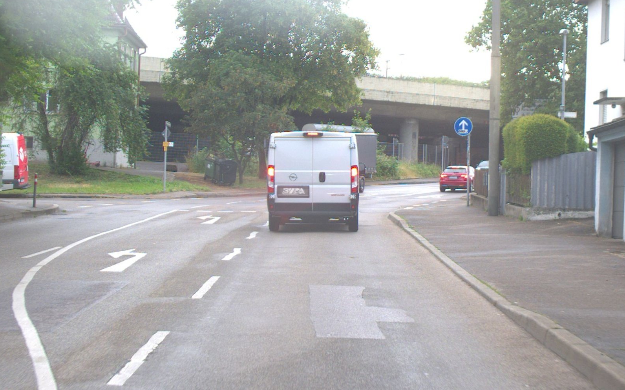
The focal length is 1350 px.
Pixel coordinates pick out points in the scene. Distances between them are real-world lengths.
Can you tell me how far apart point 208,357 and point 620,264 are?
1089 cm

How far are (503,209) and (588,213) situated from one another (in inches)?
180

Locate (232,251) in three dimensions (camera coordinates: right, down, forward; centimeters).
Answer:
(-135, 95, 2260)

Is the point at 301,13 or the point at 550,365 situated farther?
the point at 301,13

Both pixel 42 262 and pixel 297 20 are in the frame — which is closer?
pixel 42 262

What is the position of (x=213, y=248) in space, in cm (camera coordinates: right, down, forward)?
(-173, 94, 2364)

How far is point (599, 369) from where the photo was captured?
9.58 m

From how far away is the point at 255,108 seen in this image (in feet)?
239

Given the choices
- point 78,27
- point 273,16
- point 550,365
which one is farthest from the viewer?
point 273,16

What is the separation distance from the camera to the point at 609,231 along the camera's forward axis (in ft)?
94.0

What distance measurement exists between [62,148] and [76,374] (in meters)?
56.8

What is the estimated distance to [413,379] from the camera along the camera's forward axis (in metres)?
9.66

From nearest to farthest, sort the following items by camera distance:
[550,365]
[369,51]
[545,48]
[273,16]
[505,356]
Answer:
[550,365] → [505,356] → [545,48] → [273,16] → [369,51]

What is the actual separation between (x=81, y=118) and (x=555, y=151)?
35058mm

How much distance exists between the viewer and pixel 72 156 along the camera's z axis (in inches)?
2570

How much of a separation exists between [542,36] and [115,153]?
23.9m

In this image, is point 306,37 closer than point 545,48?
No

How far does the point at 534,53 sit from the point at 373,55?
18533 millimetres

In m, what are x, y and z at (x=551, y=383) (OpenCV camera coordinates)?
(1.69, 1.32, 9.49)

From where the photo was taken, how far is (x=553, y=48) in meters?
61.0

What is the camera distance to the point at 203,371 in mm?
10029

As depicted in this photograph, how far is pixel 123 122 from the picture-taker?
63.4 metres

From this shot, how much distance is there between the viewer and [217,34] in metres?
75.7
